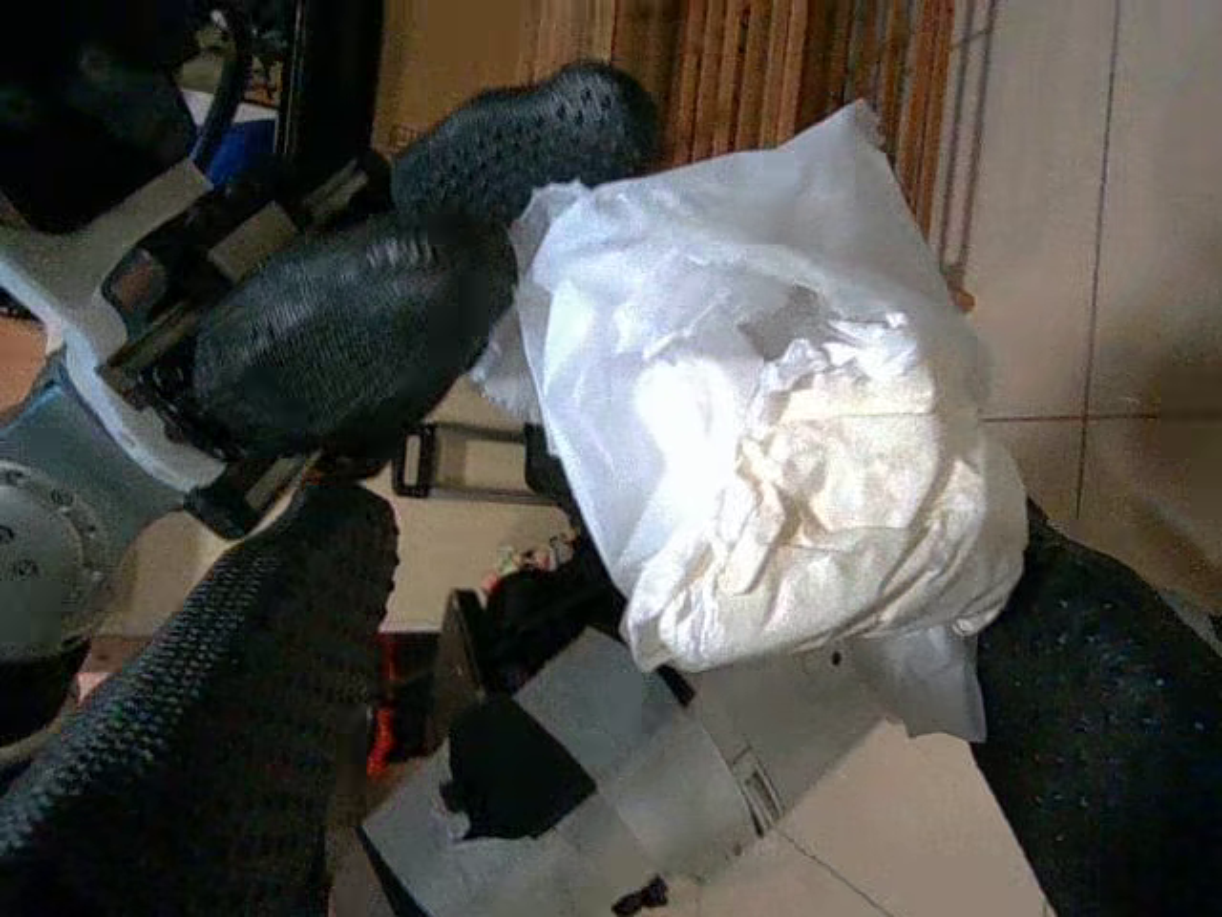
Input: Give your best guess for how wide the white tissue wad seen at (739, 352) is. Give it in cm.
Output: Just about 4.3 centimeters.
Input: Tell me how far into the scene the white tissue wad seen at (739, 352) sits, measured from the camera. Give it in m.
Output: I'd estimate 0.073 meters.
